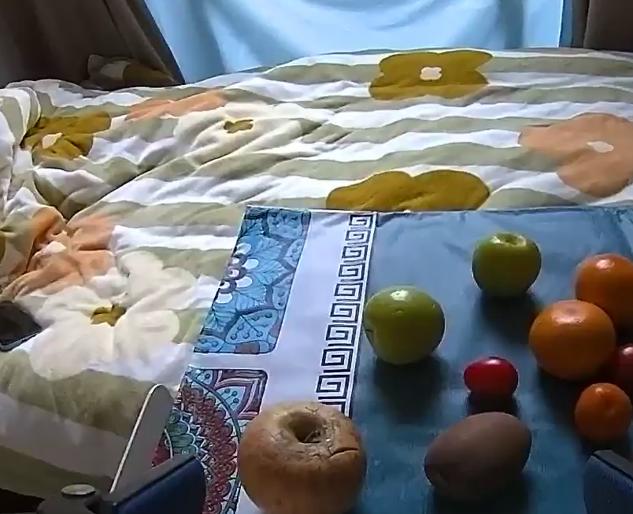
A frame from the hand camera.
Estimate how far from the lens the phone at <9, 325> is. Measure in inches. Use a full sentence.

Looking through the camera, the phone at <9, 325> is about 33.1 inches away.

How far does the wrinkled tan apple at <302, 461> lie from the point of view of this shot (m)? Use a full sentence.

Measured from the camera, the wrinkled tan apple at <302, 461> is 0.285 meters away.

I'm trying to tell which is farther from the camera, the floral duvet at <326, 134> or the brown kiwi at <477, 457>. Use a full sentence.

Measured from the camera, the farther of the floral duvet at <326, 134> and the brown kiwi at <477, 457> is the floral duvet.

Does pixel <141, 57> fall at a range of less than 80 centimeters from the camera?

no

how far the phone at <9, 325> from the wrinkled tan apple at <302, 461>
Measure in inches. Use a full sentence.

The vector from the phone at <9, 325> to the wrinkled tan apple at <302, 461> has a length of 29.0 inches.

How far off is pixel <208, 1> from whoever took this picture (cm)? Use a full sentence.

Pixel <208, 1> appears at a camera distance of 164.7 centimeters.

